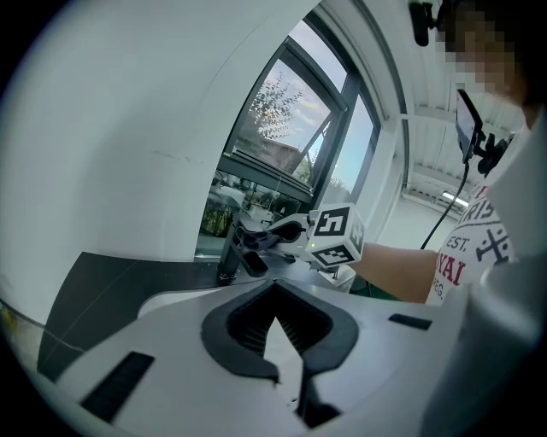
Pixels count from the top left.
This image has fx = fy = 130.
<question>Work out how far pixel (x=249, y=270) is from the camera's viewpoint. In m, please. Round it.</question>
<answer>Approximately 0.23 meters.</answer>
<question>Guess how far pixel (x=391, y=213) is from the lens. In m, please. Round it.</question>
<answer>About 2.52 meters from the camera.</answer>
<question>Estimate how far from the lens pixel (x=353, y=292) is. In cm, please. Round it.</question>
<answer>Around 131 centimeters.</answer>
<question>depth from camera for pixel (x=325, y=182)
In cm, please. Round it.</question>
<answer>It's roughly 94 centimeters from the lens.</answer>
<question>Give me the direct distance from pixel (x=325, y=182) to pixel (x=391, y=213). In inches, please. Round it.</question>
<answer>The distance is about 116 inches.</answer>
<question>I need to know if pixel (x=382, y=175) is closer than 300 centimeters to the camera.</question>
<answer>Yes.</answer>
